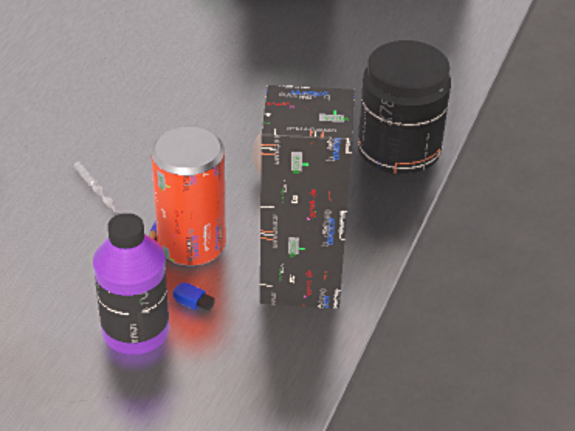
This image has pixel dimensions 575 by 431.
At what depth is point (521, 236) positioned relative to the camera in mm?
2074

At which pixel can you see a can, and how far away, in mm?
(189,194), 1046 mm

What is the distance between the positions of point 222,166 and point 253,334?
152mm

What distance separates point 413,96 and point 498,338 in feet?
2.769

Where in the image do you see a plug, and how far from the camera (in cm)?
(192, 296), 106.7 cm

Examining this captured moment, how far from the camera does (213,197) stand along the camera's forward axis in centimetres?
106.1

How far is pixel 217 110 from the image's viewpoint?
128.7 centimetres

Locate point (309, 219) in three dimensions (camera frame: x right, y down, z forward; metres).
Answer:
(0.018, 0.003, 1.004)

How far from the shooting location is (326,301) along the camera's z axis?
1.072 meters

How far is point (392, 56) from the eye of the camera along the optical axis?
3.849 feet

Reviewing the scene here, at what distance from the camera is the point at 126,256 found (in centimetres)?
96.8

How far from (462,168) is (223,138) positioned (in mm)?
1028

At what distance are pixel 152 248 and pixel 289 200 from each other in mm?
121

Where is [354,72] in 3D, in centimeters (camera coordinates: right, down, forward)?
(7.5, -16.2, 134.3)

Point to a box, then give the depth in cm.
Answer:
(304, 194), 98.5 cm

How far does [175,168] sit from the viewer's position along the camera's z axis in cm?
103.1

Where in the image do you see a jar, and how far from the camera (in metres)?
(403,106), 1.150 metres

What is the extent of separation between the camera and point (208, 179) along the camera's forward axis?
104.2cm
